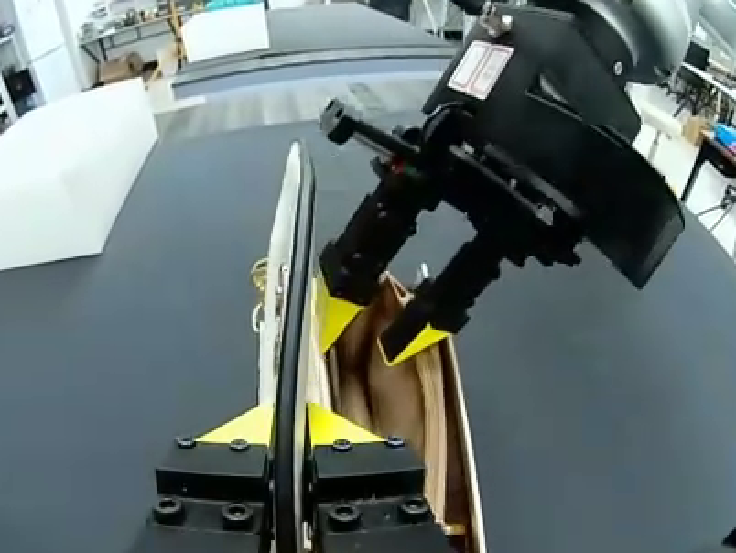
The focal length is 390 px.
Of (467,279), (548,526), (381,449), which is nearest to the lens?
(381,449)

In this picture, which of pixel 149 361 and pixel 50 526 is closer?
pixel 50 526

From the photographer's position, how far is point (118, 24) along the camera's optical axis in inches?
138.26

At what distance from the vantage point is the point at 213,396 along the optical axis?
1.030 ft

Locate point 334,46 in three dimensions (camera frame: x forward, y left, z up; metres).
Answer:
(1.208, 0.086, 0.816)

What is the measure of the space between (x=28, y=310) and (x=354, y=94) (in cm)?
78.3

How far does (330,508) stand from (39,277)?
563 millimetres

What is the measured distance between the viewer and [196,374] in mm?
329

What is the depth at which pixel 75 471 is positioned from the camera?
0.786 feet

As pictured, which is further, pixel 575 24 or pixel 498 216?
pixel 498 216

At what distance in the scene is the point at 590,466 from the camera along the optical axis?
0.899 ft

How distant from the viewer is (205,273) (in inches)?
16.58

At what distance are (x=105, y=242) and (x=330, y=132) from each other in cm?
48.1

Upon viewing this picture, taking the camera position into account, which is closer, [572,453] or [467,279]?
[467,279]

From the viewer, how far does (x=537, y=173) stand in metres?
0.11

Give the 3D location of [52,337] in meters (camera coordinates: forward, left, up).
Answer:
(0.337, 0.361, -0.076)

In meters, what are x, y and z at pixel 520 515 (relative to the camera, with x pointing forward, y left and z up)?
(0.250, -0.132, -0.186)

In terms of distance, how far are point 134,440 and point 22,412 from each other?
0.15 m

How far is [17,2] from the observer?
1978 mm

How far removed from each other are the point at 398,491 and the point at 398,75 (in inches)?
48.95

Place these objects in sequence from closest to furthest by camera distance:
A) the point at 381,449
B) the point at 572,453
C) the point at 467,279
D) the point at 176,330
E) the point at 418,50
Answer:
the point at 381,449 → the point at 467,279 → the point at 572,453 → the point at 176,330 → the point at 418,50

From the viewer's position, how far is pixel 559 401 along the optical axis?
1.051ft

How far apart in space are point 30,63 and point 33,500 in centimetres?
462.3
